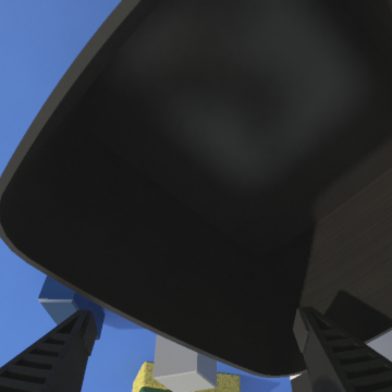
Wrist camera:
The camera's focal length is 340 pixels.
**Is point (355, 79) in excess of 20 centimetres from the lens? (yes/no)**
No.

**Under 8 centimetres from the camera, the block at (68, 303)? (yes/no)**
No.

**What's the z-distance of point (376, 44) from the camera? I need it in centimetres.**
Looks like 11.2 centimetres.

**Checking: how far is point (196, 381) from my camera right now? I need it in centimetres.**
About 22.0 centimetres from the camera.

